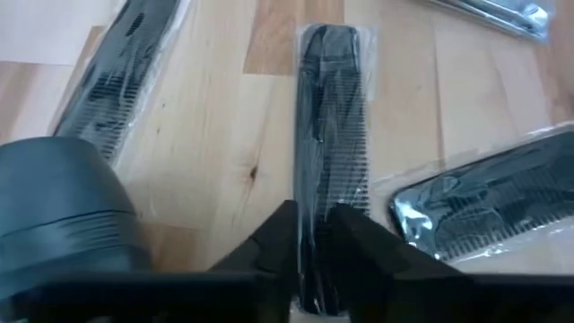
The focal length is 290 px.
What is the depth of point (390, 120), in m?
0.091
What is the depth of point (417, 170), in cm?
8.7
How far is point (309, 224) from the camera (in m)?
0.084
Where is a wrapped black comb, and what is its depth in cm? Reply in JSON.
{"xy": [331, 135], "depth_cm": 9.0}
